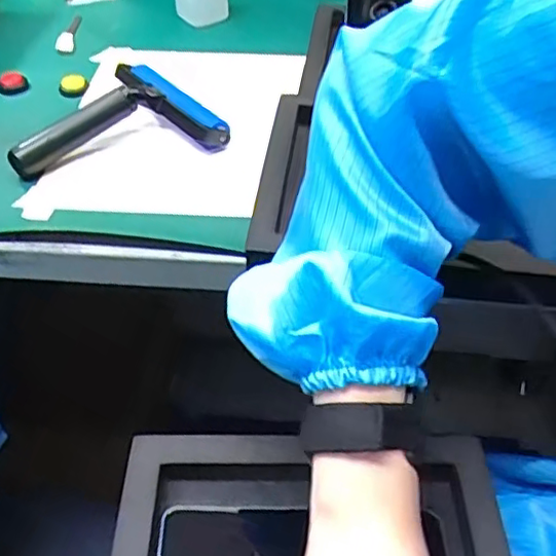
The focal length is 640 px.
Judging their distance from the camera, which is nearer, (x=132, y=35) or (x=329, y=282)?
(x=329, y=282)

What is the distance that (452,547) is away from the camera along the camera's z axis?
1.218 feet

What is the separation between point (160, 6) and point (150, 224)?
49.5 centimetres

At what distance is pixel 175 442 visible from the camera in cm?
40.8

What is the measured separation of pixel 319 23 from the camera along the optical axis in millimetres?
832

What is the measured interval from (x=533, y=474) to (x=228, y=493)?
23.0 centimetres

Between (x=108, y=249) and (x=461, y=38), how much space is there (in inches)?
13.14

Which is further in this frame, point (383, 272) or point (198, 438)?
point (198, 438)

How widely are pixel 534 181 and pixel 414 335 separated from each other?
0.283 feet

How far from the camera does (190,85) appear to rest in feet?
2.693

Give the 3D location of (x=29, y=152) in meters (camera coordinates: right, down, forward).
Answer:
(-0.224, -0.113, 0.569)

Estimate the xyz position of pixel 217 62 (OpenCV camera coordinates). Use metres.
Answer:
(-0.075, -0.267, 0.787)

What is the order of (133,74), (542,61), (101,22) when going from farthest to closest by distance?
(101,22) > (133,74) > (542,61)

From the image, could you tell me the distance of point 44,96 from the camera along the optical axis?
28.00 inches

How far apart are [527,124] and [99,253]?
0.351m

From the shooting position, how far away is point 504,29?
0.266 metres

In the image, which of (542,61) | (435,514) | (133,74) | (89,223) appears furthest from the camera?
(133,74)

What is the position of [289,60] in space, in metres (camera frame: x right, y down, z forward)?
(0.013, -0.262, 0.767)

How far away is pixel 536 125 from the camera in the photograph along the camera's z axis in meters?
0.273

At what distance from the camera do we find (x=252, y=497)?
15.90 inches

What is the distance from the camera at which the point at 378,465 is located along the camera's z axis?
0.293 meters

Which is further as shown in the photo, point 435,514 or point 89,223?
point 89,223

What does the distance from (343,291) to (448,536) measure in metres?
0.188
